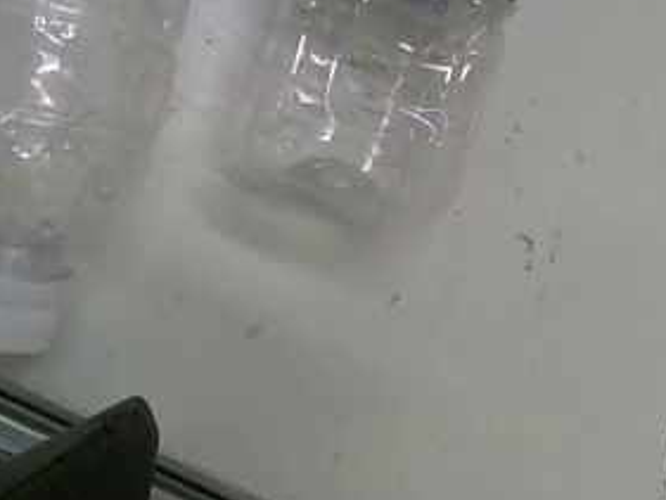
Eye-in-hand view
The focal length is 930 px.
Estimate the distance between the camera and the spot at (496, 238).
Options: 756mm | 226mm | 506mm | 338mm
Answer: 338mm
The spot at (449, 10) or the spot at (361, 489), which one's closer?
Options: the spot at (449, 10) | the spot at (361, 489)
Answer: the spot at (449, 10)
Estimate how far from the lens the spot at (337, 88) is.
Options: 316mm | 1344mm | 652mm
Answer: 316mm
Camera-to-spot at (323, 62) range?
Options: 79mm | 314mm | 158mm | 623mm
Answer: 314mm
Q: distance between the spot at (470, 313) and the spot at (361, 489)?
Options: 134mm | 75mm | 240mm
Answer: 75mm
